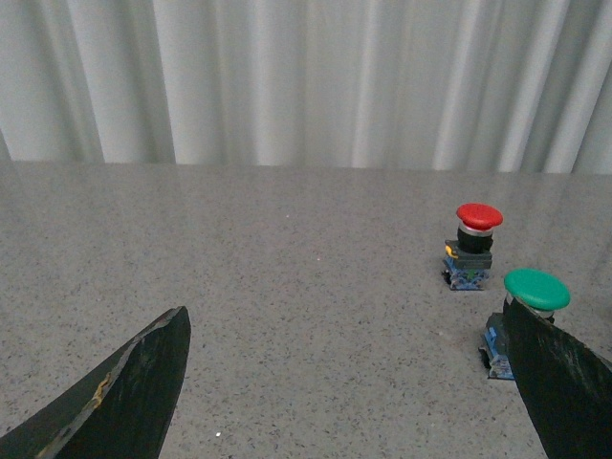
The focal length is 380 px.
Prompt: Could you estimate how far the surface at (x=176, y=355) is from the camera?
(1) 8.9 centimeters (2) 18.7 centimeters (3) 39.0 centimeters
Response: (1) 8.9 centimeters

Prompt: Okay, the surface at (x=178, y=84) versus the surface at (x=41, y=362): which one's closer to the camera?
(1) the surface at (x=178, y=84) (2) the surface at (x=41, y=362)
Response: (2) the surface at (x=41, y=362)

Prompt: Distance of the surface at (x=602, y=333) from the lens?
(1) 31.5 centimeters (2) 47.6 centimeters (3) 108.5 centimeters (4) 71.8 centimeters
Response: (1) 31.5 centimeters

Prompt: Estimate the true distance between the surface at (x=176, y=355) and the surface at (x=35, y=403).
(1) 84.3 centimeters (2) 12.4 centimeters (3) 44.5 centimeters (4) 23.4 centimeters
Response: (4) 23.4 centimeters

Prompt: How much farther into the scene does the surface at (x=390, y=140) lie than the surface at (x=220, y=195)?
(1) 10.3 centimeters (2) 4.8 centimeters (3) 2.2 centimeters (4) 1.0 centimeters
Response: (1) 10.3 centimeters

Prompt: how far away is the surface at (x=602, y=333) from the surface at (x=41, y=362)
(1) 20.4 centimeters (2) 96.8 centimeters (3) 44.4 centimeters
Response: (3) 44.4 centimeters

